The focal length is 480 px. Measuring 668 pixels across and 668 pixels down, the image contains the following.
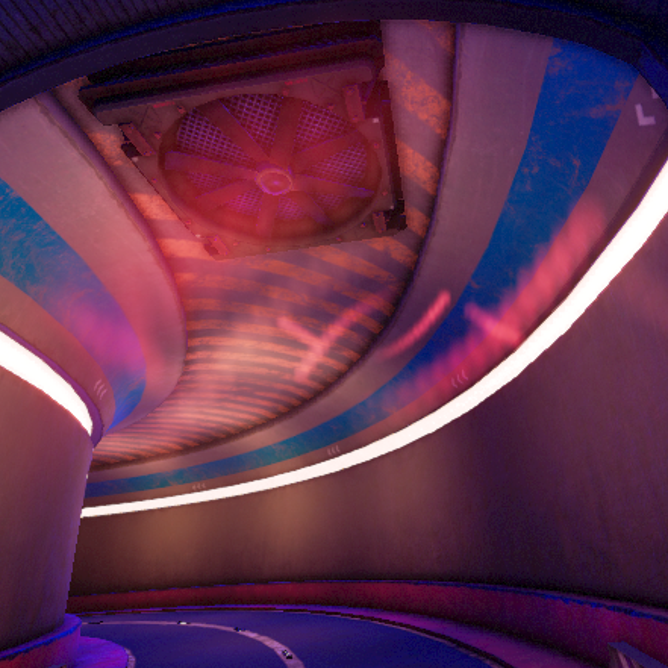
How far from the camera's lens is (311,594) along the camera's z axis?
30370mm

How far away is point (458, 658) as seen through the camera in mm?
13095

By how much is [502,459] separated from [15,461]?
14390 millimetres

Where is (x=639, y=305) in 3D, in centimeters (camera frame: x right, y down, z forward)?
(601, -56, 892)

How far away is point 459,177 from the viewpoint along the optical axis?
11452mm

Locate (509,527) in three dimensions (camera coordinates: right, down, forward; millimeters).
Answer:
(5995, 6572, 15950)

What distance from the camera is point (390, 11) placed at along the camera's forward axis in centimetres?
796

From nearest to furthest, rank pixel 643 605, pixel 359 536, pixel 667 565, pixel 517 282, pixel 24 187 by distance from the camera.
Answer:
pixel 667 565 → pixel 643 605 → pixel 24 187 → pixel 517 282 → pixel 359 536

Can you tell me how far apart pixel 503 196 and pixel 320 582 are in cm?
2658

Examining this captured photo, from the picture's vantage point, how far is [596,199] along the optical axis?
9336 mm

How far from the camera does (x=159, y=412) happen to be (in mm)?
32290

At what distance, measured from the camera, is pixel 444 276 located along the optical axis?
15339 millimetres

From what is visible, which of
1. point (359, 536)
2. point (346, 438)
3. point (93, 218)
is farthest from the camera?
point (346, 438)

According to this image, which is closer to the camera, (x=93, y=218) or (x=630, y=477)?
(x=630, y=477)

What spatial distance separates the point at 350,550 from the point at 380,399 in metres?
10.0

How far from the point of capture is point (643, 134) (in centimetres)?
752

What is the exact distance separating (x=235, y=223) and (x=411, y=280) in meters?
6.42

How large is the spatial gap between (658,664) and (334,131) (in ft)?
37.4

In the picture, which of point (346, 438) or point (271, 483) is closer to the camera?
point (346, 438)

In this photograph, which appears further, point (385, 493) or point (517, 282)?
point (385, 493)

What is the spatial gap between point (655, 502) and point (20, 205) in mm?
14538

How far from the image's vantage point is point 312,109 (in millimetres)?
10453

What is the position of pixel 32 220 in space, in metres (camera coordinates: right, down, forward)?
(-6.73, -2.57, 11.70)
